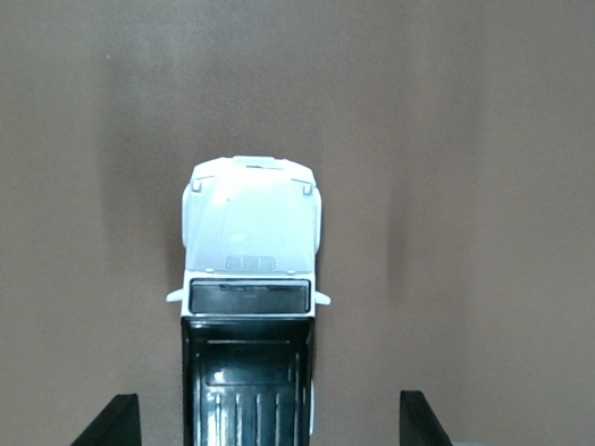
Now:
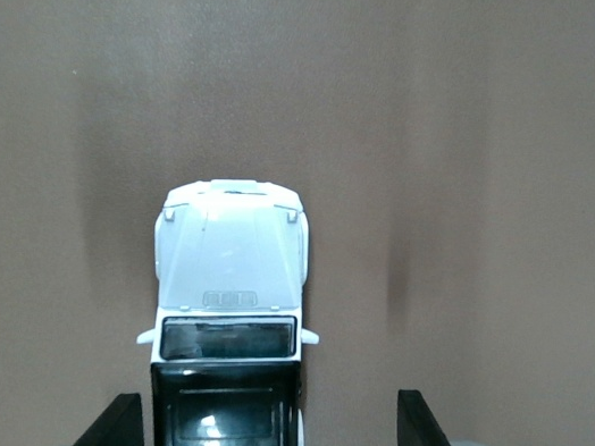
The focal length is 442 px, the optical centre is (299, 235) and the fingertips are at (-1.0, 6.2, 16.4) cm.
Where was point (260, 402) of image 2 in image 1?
[278, 353]
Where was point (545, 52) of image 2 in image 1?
[541, 43]
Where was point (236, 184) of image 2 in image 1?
[256, 160]
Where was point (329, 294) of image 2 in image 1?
[338, 265]
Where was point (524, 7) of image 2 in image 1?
[521, 1]
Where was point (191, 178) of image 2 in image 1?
[213, 155]
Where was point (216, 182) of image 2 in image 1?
[237, 158]
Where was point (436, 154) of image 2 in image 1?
[438, 137]
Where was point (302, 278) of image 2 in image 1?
[315, 246]
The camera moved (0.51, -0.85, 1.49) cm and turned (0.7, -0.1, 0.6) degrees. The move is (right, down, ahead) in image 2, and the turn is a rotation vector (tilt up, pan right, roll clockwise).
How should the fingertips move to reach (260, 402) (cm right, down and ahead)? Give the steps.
Same point in image 1: (278, 353)
Lens distortion: small
With the camera's turn undone = (278, 353) rotated by (-0.7, 0.1, -0.6) degrees = (280, 359)
Shift in y = 359 - 402 = -43 px
Pixels from centre = 359 - 235 = 124 px
Depth = (focal length * move down - pixels from centre * move ahead) / shift = (442 * (-0.85) - 124 * 1.49) / (-43) = (-375.7 - 184.76) / (-43) = -560.46 / (-43) = 13.0 cm
Right of the camera = (x - centre x) * depth / focal length = (260 - 299) * 13.0 / 442 = -1.1 cm
Down from the camera = (y - centre y) * depth / focal length = (402 - 235) * 13.0 / 442 = 4.9 cm
Offset = (right, down, depth) - fingertips = (-1.1, 4.9, 13.0) - (-1.0, 6.2, 16.4) = (-0.1, -1.3, -3.4) cm
Between the fingers? maybe
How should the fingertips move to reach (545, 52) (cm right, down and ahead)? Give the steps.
Same point in image 1: (541, 43)
Lens distortion: small
With the camera's turn undone = (541, 43) rotated by (-0.7, 0.1, -0.6) degrees = (539, 47)
Shift in x = 539 - 545 = -6 px, too small to triangulate
Depth ~ 17.0 cm
Right of the camera ~ 9.6 cm
Down from the camera ~ -7.1 cm
Offset = (right, down, depth) - fingertips = (9.6, -7.1, 17.0) - (-1.0, 6.2, 16.4) = (10.6, -13.3, 0.6) cm
Between the fingers? no
